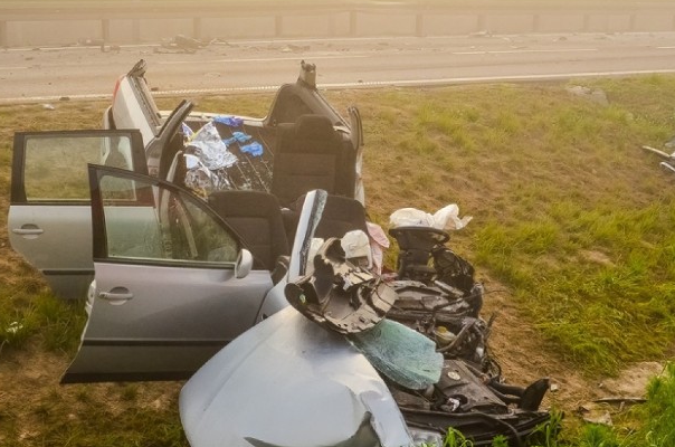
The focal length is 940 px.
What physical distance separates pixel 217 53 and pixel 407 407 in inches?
585

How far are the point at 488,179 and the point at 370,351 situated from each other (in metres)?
7.03

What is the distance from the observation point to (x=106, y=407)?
6.46 m

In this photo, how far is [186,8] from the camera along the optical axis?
21.6 metres

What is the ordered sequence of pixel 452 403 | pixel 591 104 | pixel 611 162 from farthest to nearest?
pixel 591 104 > pixel 611 162 > pixel 452 403

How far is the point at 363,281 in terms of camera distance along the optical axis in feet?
19.0

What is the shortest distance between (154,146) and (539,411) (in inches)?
135

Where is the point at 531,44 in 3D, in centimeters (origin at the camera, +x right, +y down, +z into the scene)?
(505, -468, 2482)

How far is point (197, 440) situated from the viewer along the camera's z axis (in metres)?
5.09

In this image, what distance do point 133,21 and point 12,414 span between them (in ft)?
52.2

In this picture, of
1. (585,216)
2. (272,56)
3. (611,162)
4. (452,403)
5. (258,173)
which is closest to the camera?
(452,403)

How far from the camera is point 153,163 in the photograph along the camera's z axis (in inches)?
279

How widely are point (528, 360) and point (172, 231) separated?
11.1ft

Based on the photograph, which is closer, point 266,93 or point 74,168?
point 74,168

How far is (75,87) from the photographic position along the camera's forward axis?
13.9 metres

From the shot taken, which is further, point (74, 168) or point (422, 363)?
point (74, 168)

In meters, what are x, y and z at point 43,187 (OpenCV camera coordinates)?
(-2.15, -0.27, 6.80)

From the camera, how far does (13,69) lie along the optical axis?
610 inches

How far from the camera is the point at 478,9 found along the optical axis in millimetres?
27189

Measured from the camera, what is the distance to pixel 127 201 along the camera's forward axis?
5.94 meters

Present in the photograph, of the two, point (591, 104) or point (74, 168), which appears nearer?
point (74, 168)

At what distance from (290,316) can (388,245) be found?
2.55 m

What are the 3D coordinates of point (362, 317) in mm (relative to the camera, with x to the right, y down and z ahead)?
(147, 553, 5494)
